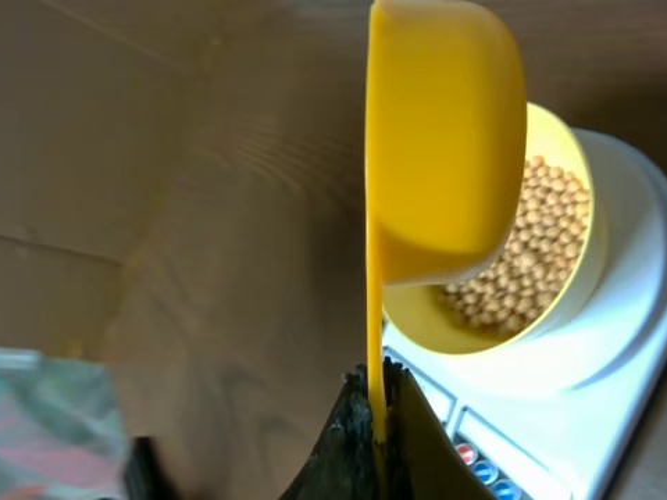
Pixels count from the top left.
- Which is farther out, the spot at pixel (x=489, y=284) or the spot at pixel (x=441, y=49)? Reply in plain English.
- I'd go with the spot at pixel (x=489, y=284).
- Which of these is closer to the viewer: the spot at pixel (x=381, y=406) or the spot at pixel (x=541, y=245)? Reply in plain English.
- the spot at pixel (x=381, y=406)
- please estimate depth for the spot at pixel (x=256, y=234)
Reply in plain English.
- 53.9 cm, roughly.
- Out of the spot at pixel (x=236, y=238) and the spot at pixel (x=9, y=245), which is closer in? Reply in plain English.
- Looks like the spot at pixel (x=236, y=238).
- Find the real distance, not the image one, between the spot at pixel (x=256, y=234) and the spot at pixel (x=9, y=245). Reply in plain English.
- ~52.4 cm
